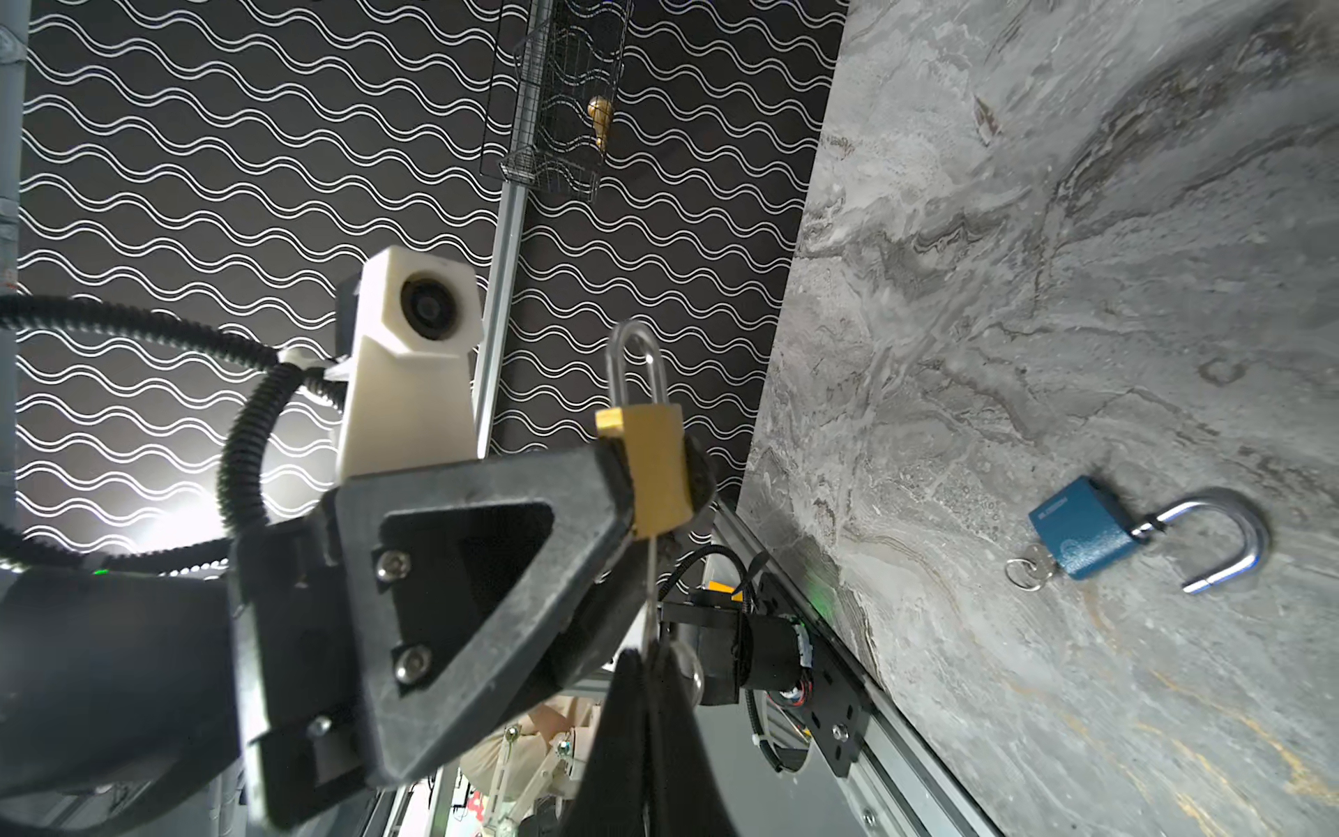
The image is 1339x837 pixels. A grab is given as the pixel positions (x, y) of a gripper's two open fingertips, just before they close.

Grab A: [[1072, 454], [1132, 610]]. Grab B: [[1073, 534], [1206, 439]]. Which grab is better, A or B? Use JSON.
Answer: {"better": "A", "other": "finger_hits_object"}

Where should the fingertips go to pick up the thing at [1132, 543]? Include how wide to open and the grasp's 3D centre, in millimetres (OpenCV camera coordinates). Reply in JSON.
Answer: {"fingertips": [[1064, 474], [1146, 580]], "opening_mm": 57, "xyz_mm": [229, 55, 235]}

